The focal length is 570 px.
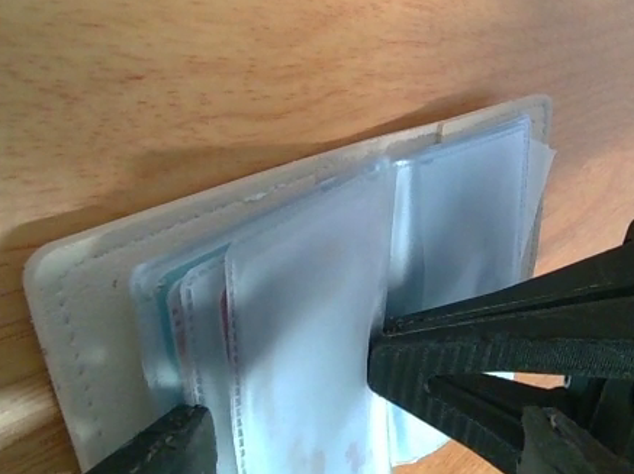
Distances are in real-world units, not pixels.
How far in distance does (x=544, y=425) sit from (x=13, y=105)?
0.293ft

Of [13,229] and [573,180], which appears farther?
[573,180]

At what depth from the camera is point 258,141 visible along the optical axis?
0.359ft

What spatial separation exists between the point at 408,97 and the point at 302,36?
40mm

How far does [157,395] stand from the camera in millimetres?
94

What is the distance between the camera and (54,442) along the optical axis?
9.3 cm

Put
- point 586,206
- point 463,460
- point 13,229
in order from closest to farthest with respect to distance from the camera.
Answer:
point 13,229 < point 463,460 < point 586,206

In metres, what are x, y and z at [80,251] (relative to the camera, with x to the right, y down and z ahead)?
(-0.034, 0.002, 0.086)

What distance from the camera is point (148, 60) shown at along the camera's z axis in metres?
0.090

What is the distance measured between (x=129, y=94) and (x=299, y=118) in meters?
0.037

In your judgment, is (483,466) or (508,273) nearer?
(508,273)

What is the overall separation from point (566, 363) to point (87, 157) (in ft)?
0.334

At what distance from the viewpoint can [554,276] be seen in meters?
0.141

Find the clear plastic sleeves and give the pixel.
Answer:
(302,373)

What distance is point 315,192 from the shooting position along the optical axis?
11.7cm

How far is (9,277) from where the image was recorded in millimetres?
83

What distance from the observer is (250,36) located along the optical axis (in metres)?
0.102

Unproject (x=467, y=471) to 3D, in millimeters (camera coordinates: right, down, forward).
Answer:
(64, 99, 233)
